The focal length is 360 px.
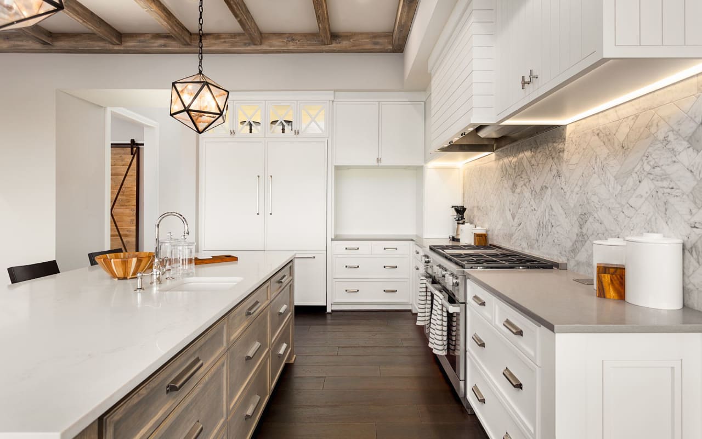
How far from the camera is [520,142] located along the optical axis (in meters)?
2.67

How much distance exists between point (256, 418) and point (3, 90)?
474 centimetres

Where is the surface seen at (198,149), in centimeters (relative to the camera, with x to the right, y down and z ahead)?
(-192, -88, 452)

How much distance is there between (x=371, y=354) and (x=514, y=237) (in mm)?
1470

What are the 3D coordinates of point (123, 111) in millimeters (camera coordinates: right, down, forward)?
(-3175, -1509, 4992)

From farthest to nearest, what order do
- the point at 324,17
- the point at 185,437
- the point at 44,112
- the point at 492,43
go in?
the point at 44,112 > the point at 324,17 > the point at 492,43 > the point at 185,437

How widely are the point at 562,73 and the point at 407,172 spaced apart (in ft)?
10.9

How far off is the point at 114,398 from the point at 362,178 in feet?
13.6

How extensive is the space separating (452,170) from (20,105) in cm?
492

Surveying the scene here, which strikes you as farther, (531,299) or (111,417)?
(531,299)

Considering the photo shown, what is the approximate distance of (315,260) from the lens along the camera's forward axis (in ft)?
13.8

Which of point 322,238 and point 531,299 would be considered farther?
point 322,238

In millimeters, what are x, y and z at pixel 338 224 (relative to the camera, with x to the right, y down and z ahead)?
(-171, 62, 4742)

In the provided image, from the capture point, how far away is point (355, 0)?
3.29 meters

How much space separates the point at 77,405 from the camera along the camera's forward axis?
651 mm

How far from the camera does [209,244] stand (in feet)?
13.8

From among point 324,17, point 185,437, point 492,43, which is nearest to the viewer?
point 185,437

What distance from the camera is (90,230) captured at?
14.5 feet

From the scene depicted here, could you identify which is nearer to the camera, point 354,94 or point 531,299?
point 531,299

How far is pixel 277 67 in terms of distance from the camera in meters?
4.17

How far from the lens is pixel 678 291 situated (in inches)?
50.3

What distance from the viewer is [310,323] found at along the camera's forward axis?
12.4 feet

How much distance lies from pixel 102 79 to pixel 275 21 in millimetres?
2188
